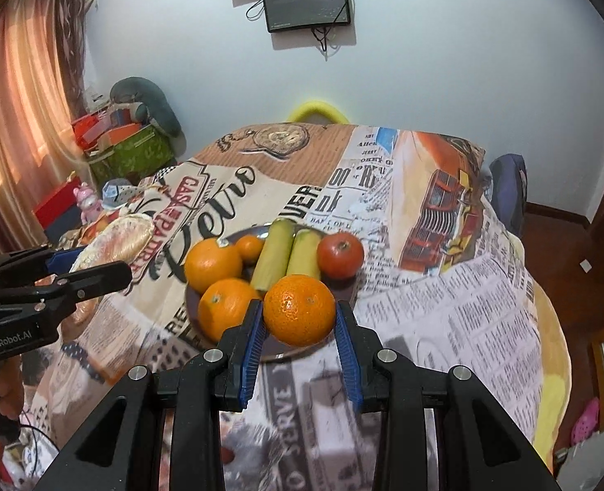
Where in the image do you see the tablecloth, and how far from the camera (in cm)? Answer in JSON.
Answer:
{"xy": [447, 303], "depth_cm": 24.0}

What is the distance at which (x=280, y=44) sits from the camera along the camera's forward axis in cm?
97.0

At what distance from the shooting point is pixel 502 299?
22.6cm

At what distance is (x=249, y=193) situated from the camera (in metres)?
0.440

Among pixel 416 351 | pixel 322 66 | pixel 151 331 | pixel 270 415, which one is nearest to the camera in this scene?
pixel 270 415

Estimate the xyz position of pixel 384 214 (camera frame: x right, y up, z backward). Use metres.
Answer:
(0.123, 0.046, -0.365)

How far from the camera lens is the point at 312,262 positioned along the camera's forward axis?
0.877ft

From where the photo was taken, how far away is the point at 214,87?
118.9cm

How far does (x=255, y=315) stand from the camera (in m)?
0.104

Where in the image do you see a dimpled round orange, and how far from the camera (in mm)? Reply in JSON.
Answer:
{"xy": [298, 309], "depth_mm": 104}

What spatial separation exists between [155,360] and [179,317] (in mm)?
60

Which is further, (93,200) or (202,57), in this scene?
(202,57)

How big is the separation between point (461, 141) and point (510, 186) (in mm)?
783

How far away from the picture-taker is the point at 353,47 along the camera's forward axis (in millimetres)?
915

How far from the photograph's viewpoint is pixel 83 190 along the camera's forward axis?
0.698 m

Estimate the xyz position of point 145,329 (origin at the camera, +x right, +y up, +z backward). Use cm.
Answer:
(-18.8, -10.2, -25.2)

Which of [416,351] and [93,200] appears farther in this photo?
[93,200]

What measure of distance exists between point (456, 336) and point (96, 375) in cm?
40.1

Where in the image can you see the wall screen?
(306, 3)
